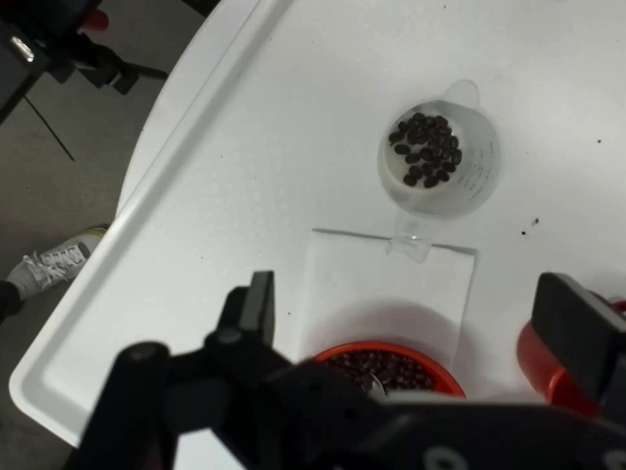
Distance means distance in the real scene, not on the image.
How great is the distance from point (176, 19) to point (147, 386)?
118.0cm

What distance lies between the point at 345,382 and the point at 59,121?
1.327m

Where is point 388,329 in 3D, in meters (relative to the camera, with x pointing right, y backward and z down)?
(0.070, -0.447, 0.089)

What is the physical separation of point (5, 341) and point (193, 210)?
1.288 metres

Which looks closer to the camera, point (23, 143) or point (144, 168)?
point (144, 168)

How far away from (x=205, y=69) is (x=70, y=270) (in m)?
0.993

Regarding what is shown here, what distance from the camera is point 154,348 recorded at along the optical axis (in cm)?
10.8

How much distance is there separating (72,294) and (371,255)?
0.920ft

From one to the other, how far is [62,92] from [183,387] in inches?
51.14

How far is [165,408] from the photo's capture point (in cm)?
9.6

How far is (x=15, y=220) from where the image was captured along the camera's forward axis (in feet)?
4.177

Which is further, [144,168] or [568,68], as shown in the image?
[144,168]

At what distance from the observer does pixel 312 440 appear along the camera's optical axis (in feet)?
0.280

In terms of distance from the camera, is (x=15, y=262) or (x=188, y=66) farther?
(x=15, y=262)

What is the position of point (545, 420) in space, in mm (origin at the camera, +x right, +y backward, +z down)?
(45, -93, 36)

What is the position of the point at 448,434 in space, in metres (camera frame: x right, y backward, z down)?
(0.024, -0.086, 0.036)

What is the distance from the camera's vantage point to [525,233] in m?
0.418

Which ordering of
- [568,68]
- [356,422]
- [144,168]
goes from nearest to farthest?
[356,422], [568,68], [144,168]

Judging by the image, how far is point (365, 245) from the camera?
17.01 inches

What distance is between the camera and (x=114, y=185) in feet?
4.100

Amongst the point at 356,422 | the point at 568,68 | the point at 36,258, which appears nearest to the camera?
the point at 356,422

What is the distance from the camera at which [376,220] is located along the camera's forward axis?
42.7cm

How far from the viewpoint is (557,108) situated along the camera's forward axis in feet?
1.289
